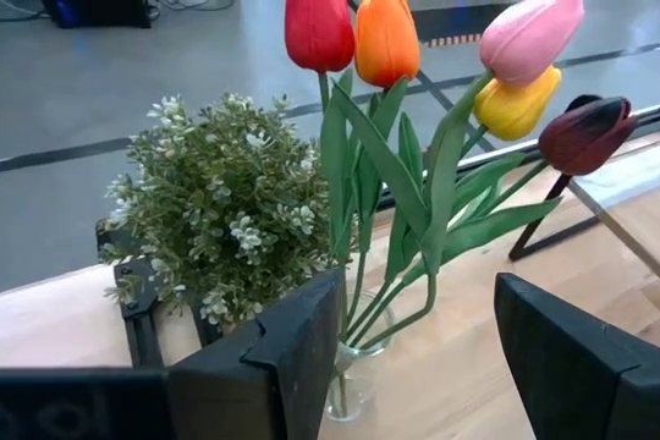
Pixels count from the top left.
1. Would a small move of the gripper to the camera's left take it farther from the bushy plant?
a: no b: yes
a
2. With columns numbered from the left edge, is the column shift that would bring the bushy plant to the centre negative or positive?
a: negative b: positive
b
